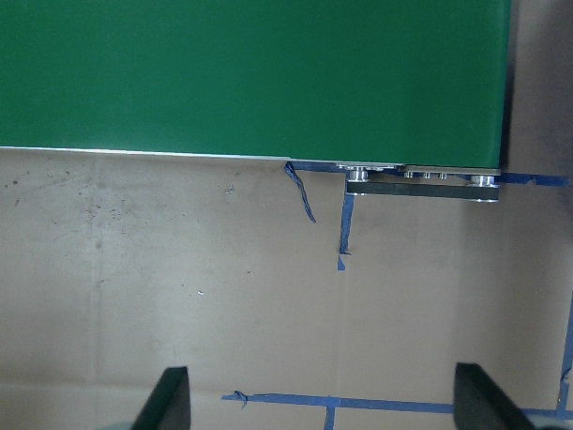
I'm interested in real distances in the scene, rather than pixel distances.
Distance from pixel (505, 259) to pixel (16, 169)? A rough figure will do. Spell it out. forty-nine centimetres
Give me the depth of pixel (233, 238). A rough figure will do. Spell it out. forty-three centimetres
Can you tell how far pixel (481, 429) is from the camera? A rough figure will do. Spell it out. twelve centimetres
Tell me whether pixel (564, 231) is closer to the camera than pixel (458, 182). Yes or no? no
